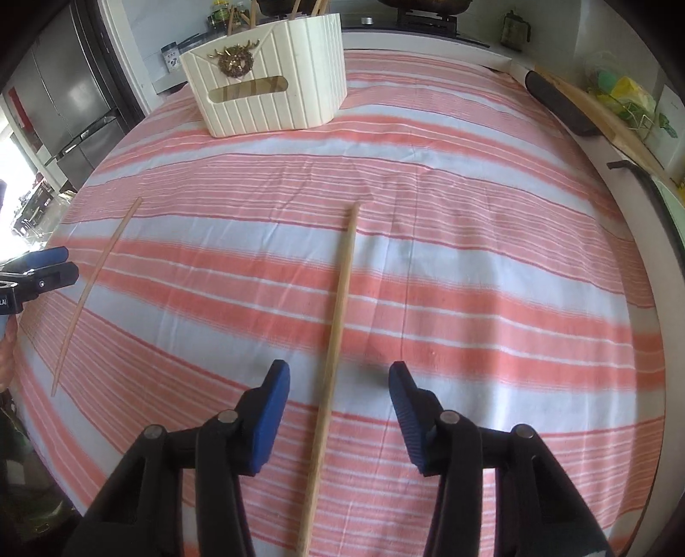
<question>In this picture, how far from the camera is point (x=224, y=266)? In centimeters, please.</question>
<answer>16.4 centimeters</answer>
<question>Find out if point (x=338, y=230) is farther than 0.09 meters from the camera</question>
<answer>Yes</answer>
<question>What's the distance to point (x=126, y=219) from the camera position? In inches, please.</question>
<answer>8.2 inches</answer>
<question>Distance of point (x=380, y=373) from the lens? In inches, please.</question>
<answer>5.0 inches</answer>
